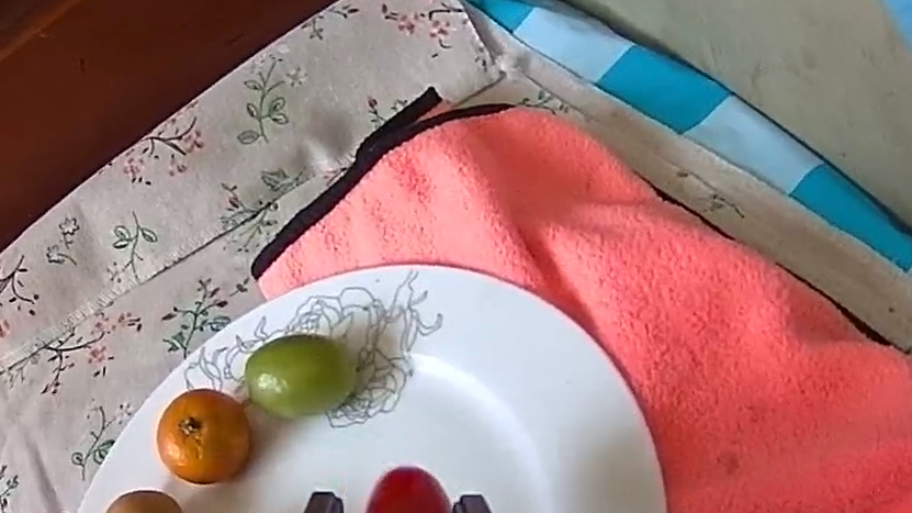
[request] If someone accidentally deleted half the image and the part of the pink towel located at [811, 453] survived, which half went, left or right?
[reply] left
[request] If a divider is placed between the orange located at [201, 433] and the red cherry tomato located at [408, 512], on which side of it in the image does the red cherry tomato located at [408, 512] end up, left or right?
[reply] right
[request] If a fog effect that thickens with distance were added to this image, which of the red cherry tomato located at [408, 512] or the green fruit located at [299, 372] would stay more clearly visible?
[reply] the red cherry tomato
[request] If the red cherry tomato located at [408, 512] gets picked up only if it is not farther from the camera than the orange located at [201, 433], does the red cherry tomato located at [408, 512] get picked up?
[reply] yes
